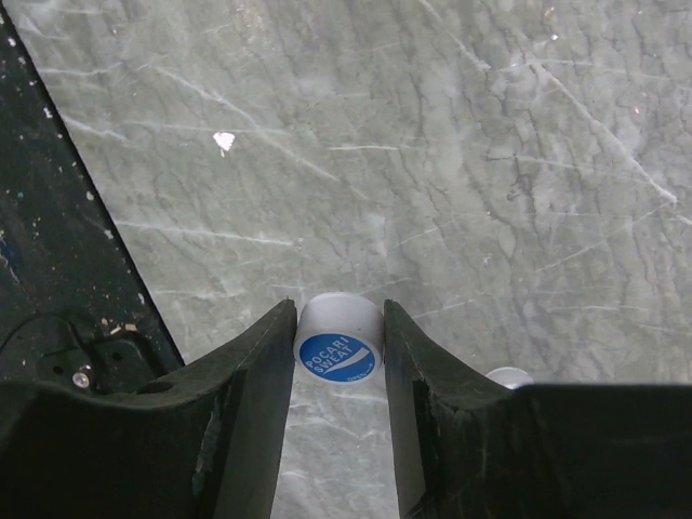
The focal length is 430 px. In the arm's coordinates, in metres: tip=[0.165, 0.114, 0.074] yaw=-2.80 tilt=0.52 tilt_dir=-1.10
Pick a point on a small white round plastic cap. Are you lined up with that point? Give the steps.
Small white round plastic cap: pixel (340, 335)
Spot straight below the gripper: (338, 309)
Gap right in the picture ≈ 0.003 m
Gap up in the picture ≈ 0.001 m
Picture right, in the arm's axes = (cos(yaw), sin(yaw)) = (cos(-2.80), sin(-2.80)) = (-0.942, -0.335)
Picture up, in the arm's axes = (-sin(yaw), cos(yaw)) = (0.335, -0.942)
Move = gap right · picture right + gap up · picture up = 0.003 · (-0.942, -0.335) + 0.001 · (0.335, -0.942) = (-0.002, -0.002) m
Goal = tip + move = (0.165, 0.114) + (-0.002, -0.002) = (0.163, 0.112) m
Distance to move = √((-0.002)² + (-0.002)²) = 0.003 m
Lined up (within 0.02 m)? 0.003 < 0.02, so yes
